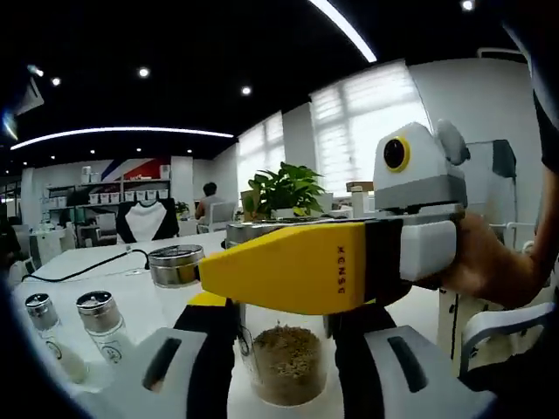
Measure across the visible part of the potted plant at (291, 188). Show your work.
Physical size: about 35.9 cm
Endpoints: (256, 191), (322, 187)
Size in the image = sqrt((322 - 256)^2 + (191 - 187)^2) = 66 px
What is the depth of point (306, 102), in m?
2.634
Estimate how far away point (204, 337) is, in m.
0.056
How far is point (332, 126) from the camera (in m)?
2.392
